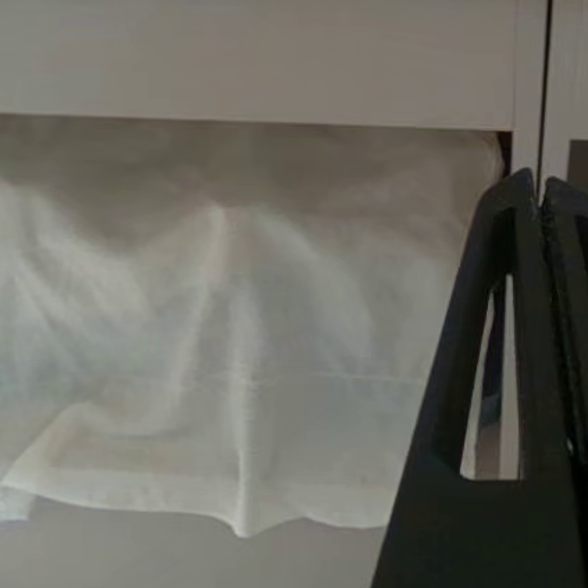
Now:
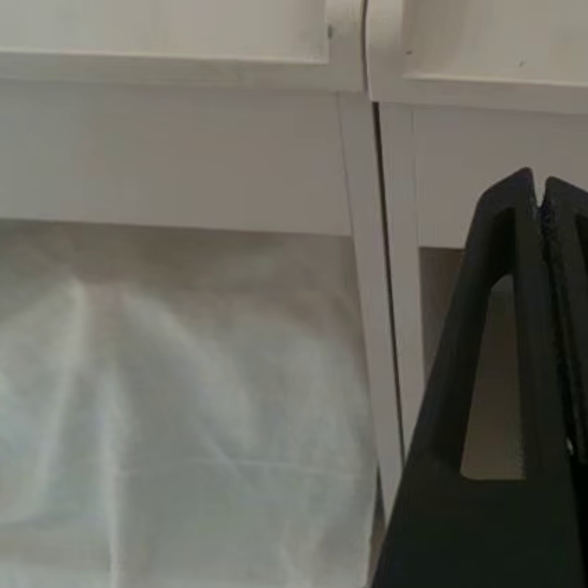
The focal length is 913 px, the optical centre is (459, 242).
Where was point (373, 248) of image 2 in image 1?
[529, 140]
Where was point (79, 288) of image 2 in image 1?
[218, 211]
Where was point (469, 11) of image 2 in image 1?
out of view
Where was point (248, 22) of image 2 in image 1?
out of view
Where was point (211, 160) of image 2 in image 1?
[401, 59]
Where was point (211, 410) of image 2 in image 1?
[333, 326]
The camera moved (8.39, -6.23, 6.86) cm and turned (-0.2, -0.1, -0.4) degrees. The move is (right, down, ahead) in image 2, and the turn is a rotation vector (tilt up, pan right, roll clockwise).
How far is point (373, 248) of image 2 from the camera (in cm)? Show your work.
Same point in image 1: (529, 140)
Lens distortion: small
Without the rotation = (529, 140) rotated by (0.2, 0.1, 0.4) degrees = (531, 137)
Disparity in x = 531 - 373 = 158 px
Pixels from centre = 531 - 459 = 72 px
Depth = (focal length * move right - pixels from centre * move ahead) / disparity = (913 * 8.39 - 72 * 6.86) / 158 = (7660.07 - 493.92) / 158 = 7166.15 / 158 = 45.4 cm
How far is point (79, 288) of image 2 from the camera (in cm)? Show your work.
Same point in image 1: (218, 211)
Lens distortion: small
Without the rotation = (218, 211) rotated by (0.2, 0.1, 0.4) degrees = (220, 206)
Disparity in x = 220 - 79 = 141 px
Pixels from centre = 220 - 459 = -239 px
Depth = (focal length * move right - pixels from centre * move ahead) / disparity = (913 * 8.39 - (-239) * 6.86) / 141 = (7660.07 - (-1639.54)) / 141 = 9299.61 / 141 = 66.0 cm
